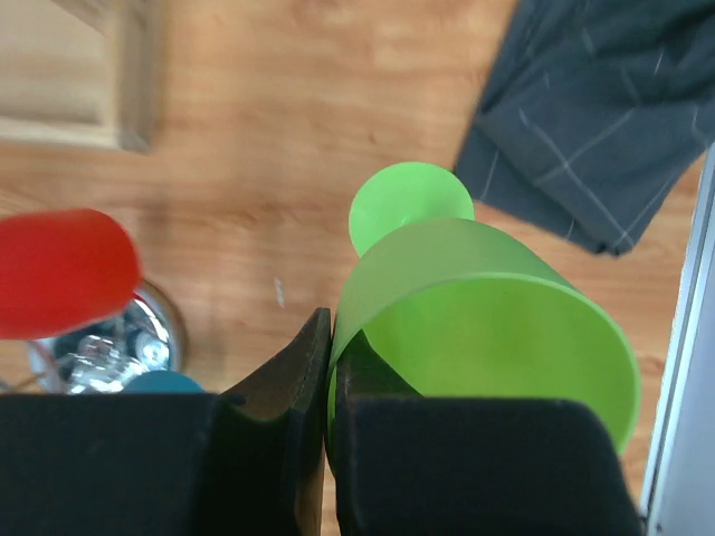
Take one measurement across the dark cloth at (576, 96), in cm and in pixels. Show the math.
True size: about 19.0 cm
Edges: (494, 65), (708, 147)
Size in the image = sqrt((708 - 494)^2 + (147 - 65)^2) = 229 px
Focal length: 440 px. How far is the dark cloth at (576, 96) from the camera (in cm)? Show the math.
Distance from the camera = focal length * true size / size in the image = 440 * 19.0 / 229 = 36.5 cm
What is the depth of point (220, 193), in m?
0.401
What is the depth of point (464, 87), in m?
0.385
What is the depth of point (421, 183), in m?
0.249
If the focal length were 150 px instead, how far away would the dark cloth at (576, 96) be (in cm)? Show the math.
Distance from the camera = focal length * true size / size in the image = 150 * 19.0 / 229 = 12.4 cm
